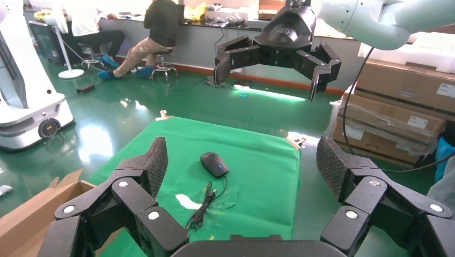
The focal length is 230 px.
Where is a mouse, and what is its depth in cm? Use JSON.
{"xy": [214, 163], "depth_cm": 70.9}
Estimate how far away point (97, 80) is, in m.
3.276
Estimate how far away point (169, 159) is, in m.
0.758
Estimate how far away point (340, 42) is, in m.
2.526
